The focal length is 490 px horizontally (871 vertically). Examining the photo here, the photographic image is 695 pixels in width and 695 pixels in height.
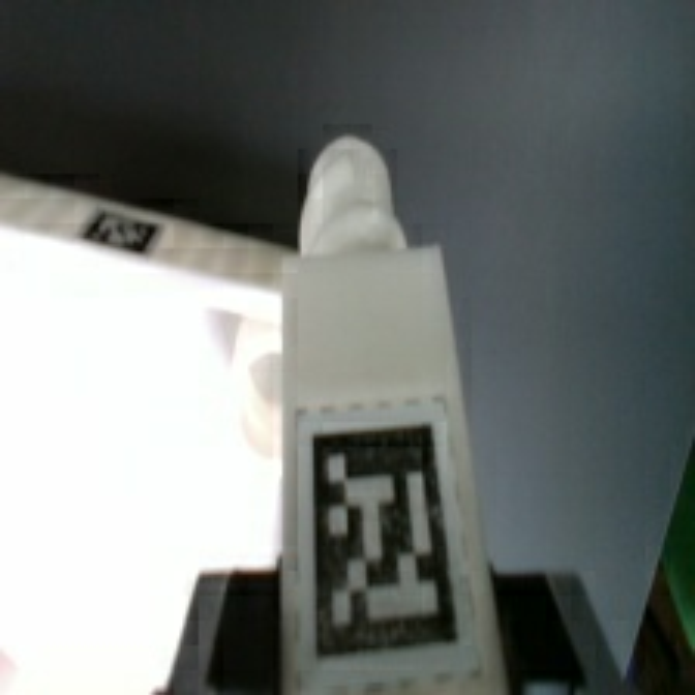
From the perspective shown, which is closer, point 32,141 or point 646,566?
point 32,141

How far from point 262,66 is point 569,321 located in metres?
0.14

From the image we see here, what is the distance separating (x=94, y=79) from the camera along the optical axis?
0.578 feet

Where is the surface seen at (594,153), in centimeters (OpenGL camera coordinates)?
(9.9, 4.3, -20.1)

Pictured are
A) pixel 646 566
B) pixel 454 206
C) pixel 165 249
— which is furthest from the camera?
pixel 646 566

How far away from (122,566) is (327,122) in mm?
141

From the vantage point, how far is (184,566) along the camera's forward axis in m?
0.22

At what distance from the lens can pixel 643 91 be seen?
7.77 inches

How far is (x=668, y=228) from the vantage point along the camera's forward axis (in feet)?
0.69

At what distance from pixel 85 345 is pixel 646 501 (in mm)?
257

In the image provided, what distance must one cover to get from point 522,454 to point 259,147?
14.1cm

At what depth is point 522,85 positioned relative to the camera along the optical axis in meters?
0.19

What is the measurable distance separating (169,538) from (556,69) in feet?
0.64

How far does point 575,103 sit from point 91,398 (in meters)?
0.20

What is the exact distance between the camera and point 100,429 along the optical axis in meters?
0.20

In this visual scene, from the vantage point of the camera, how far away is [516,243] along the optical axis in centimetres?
20.5

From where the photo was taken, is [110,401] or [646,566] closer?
[110,401]

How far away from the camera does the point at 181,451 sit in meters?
0.21

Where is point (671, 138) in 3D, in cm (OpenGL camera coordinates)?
(13.2, 4.7, -20.2)

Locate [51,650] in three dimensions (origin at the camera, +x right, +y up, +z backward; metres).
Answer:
(-0.137, -0.079, -0.223)

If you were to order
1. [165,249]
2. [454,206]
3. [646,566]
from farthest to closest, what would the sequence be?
[646,566]
[454,206]
[165,249]

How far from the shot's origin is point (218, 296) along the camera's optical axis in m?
0.17
